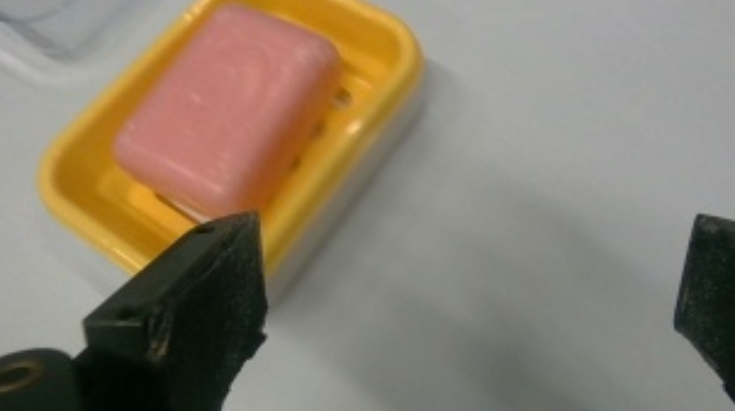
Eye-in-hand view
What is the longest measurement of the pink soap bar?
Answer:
~7.7 cm
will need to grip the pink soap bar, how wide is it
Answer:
~5.5 cm
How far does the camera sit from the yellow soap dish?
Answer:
~19.2 cm
